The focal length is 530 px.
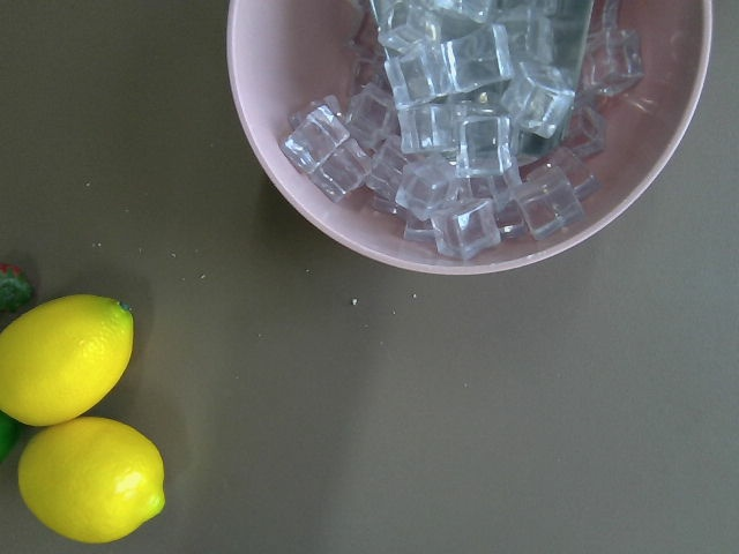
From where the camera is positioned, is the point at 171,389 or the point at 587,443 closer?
the point at 587,443

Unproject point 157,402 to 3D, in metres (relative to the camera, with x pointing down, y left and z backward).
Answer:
(0.083, 0.139, -0.349)

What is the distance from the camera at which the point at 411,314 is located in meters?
0.326

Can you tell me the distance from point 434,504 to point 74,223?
29.3cm

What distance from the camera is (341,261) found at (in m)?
0.329

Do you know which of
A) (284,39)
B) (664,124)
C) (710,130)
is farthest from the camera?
(710,130)

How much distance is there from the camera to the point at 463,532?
1.076 feet

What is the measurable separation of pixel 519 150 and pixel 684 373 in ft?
0.567

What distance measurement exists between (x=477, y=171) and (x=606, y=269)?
12.4 cm

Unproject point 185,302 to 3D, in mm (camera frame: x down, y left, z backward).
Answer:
(18, 119, -343)

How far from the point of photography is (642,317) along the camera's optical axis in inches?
12.18

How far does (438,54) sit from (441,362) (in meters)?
0.176

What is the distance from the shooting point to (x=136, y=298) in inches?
13.68

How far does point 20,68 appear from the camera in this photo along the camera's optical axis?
1.146 feet

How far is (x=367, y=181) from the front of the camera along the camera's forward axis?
0.276 meters

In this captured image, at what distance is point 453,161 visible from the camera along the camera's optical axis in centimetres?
24.0

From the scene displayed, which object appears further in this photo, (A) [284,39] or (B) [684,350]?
(B) [684,350]

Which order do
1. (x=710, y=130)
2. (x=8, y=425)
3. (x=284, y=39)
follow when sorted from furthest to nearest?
(x=8, y=425), (x=710, y=130), (x=284, y=39)

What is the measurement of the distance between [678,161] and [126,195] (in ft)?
1.102

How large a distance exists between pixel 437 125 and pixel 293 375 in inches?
7.14

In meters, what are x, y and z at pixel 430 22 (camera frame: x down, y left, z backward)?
(-0.110, -0.026, -0.233)

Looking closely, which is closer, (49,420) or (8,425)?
(49,420)

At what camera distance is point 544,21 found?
23.0 centimetres
